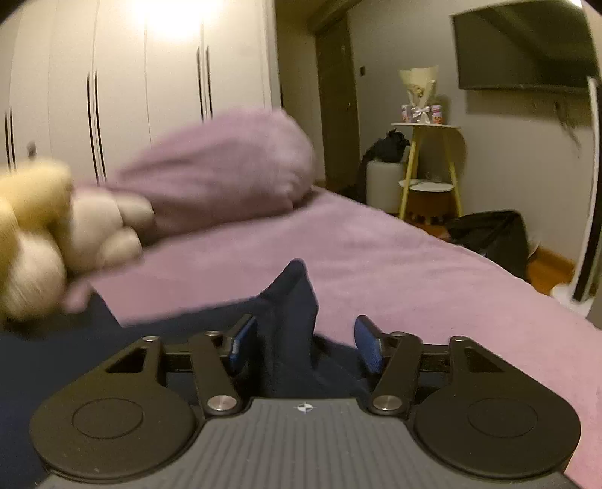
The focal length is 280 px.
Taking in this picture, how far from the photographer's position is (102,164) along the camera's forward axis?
1417 millimetres

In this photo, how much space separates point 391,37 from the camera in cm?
175.2

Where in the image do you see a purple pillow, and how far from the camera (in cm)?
(226, 169), 48.9 cm

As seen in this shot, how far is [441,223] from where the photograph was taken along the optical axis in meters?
1.761

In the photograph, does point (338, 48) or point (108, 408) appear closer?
point (108, 408)

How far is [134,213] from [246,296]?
30.6 cm

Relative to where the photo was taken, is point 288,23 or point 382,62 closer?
point 382,62

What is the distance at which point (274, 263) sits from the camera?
342mm

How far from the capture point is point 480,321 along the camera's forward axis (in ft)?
0.651

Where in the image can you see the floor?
[552,268]

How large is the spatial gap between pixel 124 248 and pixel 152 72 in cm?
164.1

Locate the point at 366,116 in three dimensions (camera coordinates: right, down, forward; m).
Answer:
(0.610, -1.367, 2.488)

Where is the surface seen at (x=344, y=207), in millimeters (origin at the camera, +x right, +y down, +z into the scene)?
(76, -90, 534)

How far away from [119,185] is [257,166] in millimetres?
285

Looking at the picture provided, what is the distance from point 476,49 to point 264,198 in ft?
5.294

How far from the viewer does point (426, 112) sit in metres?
1.437

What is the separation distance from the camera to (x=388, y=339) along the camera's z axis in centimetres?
9.4

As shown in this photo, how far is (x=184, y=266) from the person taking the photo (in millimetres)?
366

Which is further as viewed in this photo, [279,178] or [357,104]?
[357,104]

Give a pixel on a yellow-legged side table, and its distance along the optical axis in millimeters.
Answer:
(429, 186), 1649 millimeters
